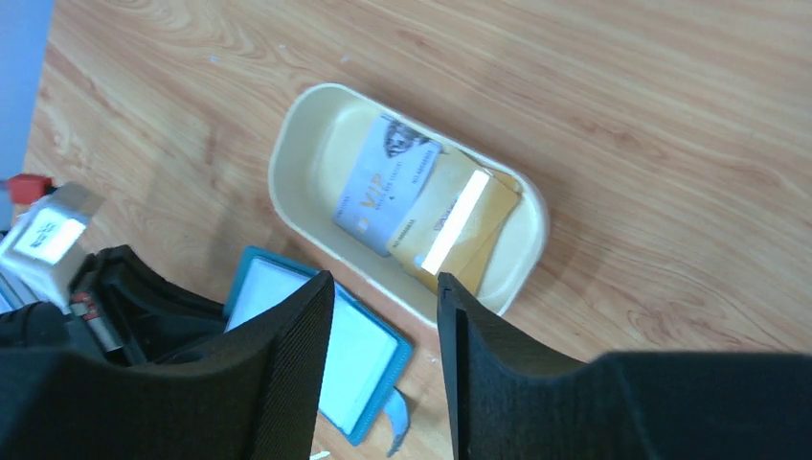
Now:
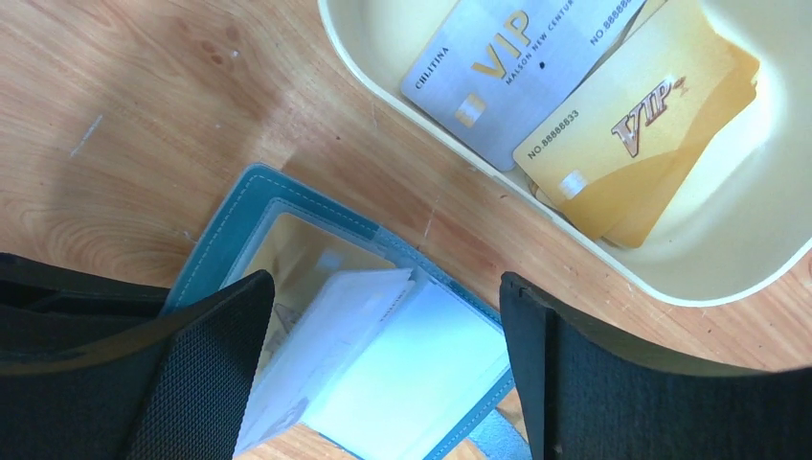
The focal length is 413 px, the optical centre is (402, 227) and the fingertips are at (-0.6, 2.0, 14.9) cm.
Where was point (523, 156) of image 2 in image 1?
[391, 247]
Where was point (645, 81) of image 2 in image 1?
[445, 200]
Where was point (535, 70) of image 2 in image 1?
[388, 201]
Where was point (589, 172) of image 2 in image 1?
[427, 253]
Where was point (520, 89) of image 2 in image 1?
[383, 211]
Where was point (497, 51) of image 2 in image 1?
[369, 194]
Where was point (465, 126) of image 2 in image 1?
[361, 233]
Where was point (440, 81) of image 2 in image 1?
[347, 212]
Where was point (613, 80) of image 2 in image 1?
[428, 201]
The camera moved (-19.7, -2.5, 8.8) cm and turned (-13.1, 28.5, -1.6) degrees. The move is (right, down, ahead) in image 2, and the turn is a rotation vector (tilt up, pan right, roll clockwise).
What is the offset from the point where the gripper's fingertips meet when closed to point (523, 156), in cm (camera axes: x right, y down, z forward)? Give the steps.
Match in image 1: (391, 247)
Lens distortion: small
Without the rotation = (391, 247) rotated by (13.1, -28.5, 1.6) degrees = (161, 142)
Disparity in x = 161 - 523 = -362 px
Pixels from centre = 161 - 402 = -241 px
Depth = (focal length · move right - pixels from centre · move ahead) / disparity = (413 · (-19.7) - (-241) · 8.8) / (-362) = (-8136.1 - (-2120.8)) / (-362) = -6015.3 / (-362) = 16.6 cm
Right of the camera = (x - centre x) · depth / focal length = (523 - 402) · 16.6 / 413 = 4.9 cm
Down from the camera = (y - centre y) · depth / focal length = (156 - 227) · 16.6 / 413 = -2.9 cm
From the fingertips = (right, down, depth) - fingertips = (4.9, -2.9, 16.6) - (-0.6, 2.0, 14.9) = (5.5, -4.9, 1.7) cm
Between the fingers? no
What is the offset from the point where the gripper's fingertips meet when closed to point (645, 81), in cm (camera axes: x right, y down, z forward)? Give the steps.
Match in image 1: (445, 200)
Lens distortion: small
Without the rotation = (445, 200) rotated by (13.1, -28.5, 1.6) degrees = (229, 92)
Disparity in x = 229 - 645 = -416 px
Pixels from centre = 229 - 402 = -173 px
Depth = (focal length · move right - pixels from centre · move ahead) / disparity = (413 · (-19.7) - (-173) · 8.8) / (-416) = (-8136.1 - (-1522.4)) / (-416) = -6613.7 / (-416) = 15.9 cm
Right of the camera ≈ 9.5 cm
Down from the camera ≈ -5.7 cm
From the fingertips = (right, down, depth) - fingertips = (9.5, -5.7, 15.9) - (-0.6, 2.0, 14.9) = (10.1, -7.7, 1.0) cm
Between the fingers? no
